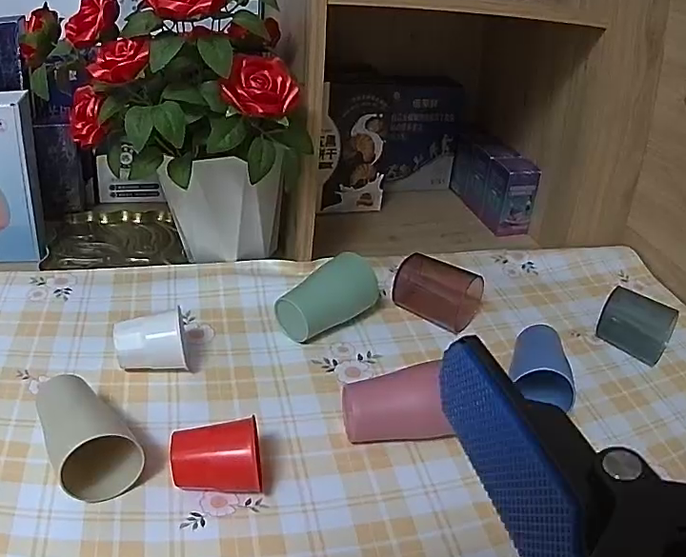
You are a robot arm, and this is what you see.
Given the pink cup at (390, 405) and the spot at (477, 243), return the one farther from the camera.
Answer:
The spot at (477, 243).
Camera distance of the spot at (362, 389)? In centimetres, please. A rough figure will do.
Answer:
51 cm.
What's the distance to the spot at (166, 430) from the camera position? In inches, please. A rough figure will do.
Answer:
20 in.
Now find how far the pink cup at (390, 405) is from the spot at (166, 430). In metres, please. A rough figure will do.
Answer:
0.20 m.
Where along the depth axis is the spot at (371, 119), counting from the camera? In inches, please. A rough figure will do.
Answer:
36 in.
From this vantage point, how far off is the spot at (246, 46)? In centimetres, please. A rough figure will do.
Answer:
59 cm.
